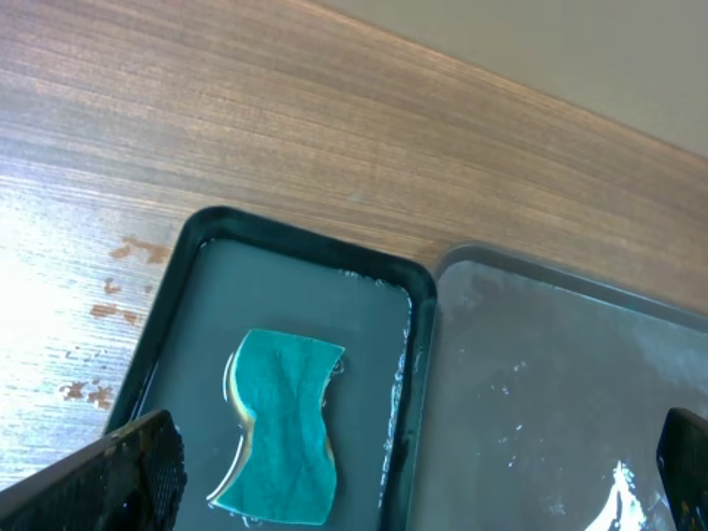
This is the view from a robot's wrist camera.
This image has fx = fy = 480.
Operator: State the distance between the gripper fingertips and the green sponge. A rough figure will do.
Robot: 23 centimeters.
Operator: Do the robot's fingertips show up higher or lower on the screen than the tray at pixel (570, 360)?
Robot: Lower.
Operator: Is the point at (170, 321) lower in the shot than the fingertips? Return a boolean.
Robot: False.
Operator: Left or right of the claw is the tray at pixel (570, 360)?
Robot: Right.
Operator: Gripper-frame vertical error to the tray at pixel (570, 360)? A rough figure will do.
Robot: 20 centimeters down.
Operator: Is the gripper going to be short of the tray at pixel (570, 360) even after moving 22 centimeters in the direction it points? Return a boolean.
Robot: True
